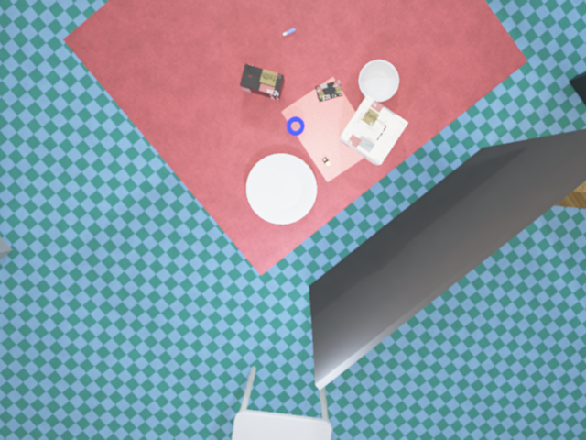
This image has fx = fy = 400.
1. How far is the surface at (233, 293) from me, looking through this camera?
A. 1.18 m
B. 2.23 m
B. 2.23 m
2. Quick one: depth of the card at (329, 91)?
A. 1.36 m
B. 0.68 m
A. 1.36 m
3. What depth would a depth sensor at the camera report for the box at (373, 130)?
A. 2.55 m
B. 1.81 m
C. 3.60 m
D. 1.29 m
D. 1.29 m
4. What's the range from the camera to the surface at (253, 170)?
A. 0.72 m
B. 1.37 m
B. 1.37 m
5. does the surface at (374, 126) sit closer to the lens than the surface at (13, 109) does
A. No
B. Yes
B. Yes
